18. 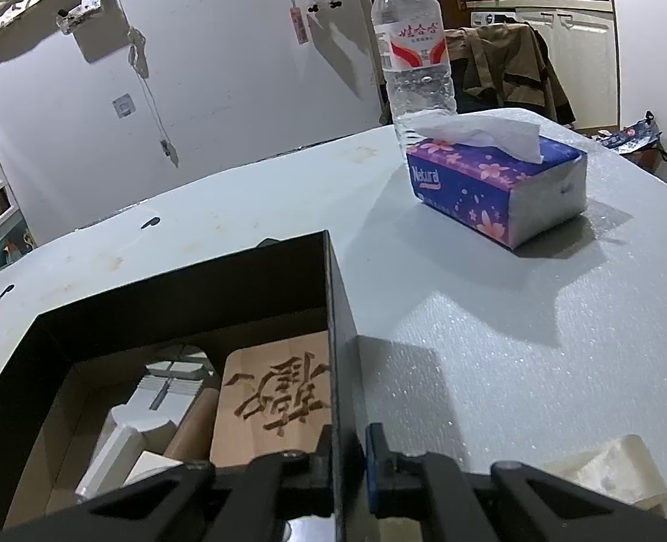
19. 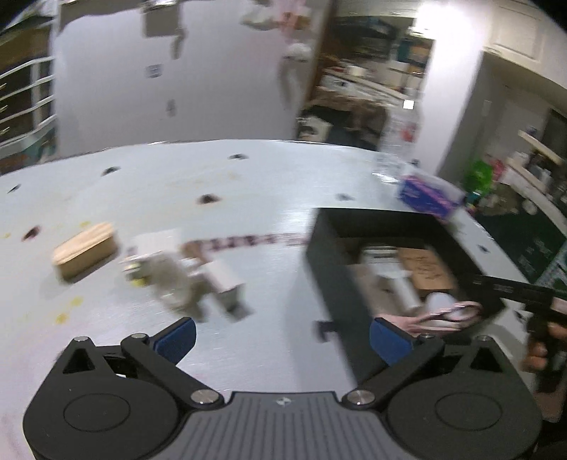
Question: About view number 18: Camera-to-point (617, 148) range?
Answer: 1306 mm.

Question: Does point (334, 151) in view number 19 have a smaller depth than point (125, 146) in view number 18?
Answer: Yes.

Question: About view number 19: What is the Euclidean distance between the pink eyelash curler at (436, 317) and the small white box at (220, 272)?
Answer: 215 mm.

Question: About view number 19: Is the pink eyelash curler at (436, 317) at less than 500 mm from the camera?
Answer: Yes.

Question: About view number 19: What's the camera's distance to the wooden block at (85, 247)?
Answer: 233 mm.

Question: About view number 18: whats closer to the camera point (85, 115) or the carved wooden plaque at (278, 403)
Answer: The carved wooden plaque at (278, 403).

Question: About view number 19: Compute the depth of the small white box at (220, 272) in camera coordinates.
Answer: 239 mm.

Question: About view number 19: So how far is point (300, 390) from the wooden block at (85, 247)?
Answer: 264 mm.

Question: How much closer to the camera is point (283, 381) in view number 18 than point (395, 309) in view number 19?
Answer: 80 mm.

